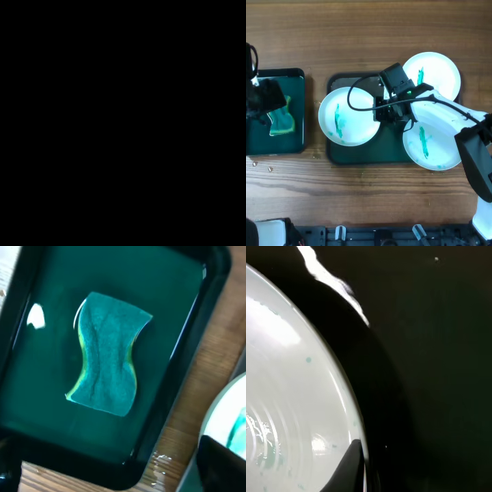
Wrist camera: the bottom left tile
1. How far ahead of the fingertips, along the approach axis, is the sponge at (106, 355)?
Something like 13.3cm.
